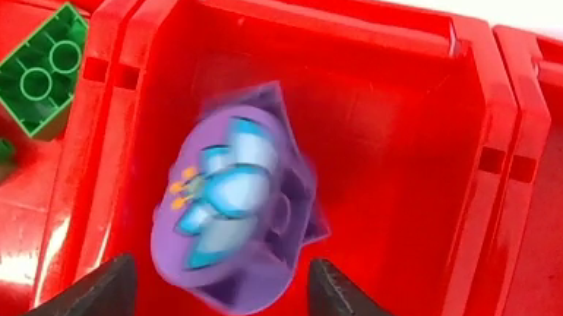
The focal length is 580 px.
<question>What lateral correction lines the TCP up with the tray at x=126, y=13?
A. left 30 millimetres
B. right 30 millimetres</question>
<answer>A. left 30 millimetres</answer>
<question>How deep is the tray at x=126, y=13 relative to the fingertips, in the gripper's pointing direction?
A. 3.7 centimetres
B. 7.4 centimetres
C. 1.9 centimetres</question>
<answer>B. 7.4 centimetres</answer>
